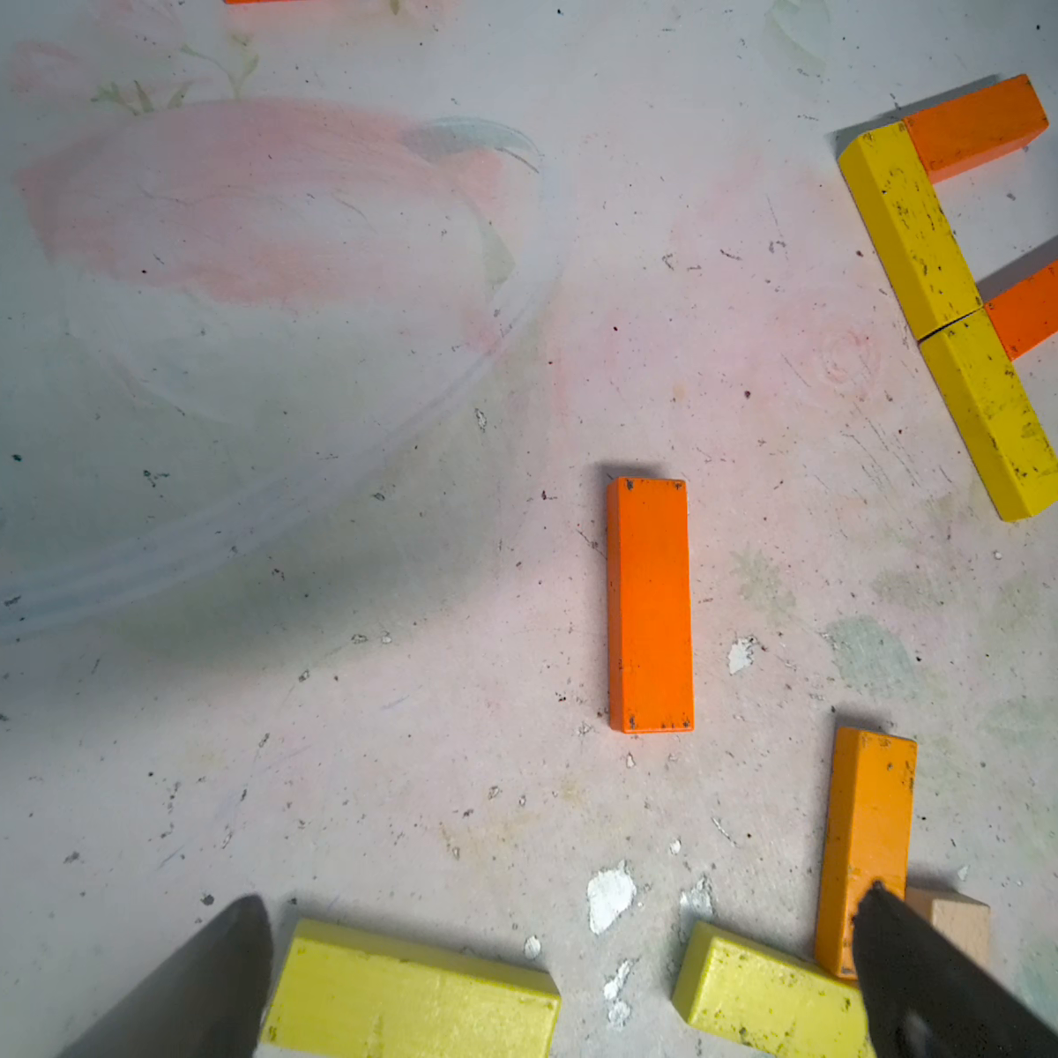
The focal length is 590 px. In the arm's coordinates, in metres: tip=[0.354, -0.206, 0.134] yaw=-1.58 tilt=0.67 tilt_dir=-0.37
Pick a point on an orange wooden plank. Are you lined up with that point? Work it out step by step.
Orange wooden plank: pixel (988, 122)
Going straight down, the gripper lands at: (473, 763)
Error right in the image: about 0.237 m
Error up in the image: about 0.269 m
Image right, in the arm's axes = (cos(yaw), sin(yaw)) = (cos(-1.58), sin(-1.58)) = (-0.009, -1.000)
Image up, in the arm's axes = (-sin(yaw), cos(yaw)) = (1.000, -0.009)
Move = error right * image right + error up * image up = 0.237 * (-0.009, -1.000) + 0.269 * (1.000, -0.009) = (0.267, -0.239) m
New position = tip + move = (0.354, -0.206) + (0.267, -0.239) = (0.621, -0.445) m
Length of the move = sqrt(0.267^2 + (-0.239)^2) = 0.358 m
Lined up (within 0.02 m)? 0.358 >= 0.02, so no
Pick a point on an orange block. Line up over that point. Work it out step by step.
Orange block: pixel (647, 504)
Going straight down, the gripper lands at: (473, 763)
Error right in the image: about 0.061 m
Error up in the image: about 0.087 m
Image right, in the arm's axes = (cos(yaw), sin(yaw)) = (cos(-1.58), sin(-1.58)) = (-0.009, -1.000)
Image up, in the arm's axes = (-sin(yaw), cos(yaw)) = (1.000, -0.009)
Move = error right * image right + error up * image up = 0.061 * (-0.009, -1.000) + 0.087 * (1.000, -0.009) = (0.086, -0.062) m
New position = tip + move = (0.354, -0.206) + (0.086, -0.062) = (0.440, -0.268) m
Length of the move = sqrt(0.086^2 + (-0.062)^2) = 0.106 m
Lined up to begin with (within 0.02 m)? 0.106 >= 0.02, so no
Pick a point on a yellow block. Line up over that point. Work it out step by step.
Yellow block: pixel (882, 167)
Going straight down, the gripper lands at: (473, 763)
Error right in the image: about 0.175 m
Error up in the image: about 0.237 m
Image right, in the arm's axes = (cos(yaw), sin(yaw)) = (cos(-1.58), sin(-1.58)) = (-0.009, -1.000)
Image up, in the arm's axes = (-sin(yaw), cos(yaw)) = (1.000, -0.009)
Move = error right * image right + error up * image up = 0.175 * (-0.009, -1.000) + 0.237 * (1.000, -0.009) = (0.235, -0.177) m
New position = tip + move = (0.354, -0.206) + (0.235, -0.177) = (0.589, -0.383) m
Length of the move = sqrt(0.235^2 + (-0.177)^2) = 0.294 m
Lined up to begin with (within 0.02 m)? 0.294 >= 0.02, so no
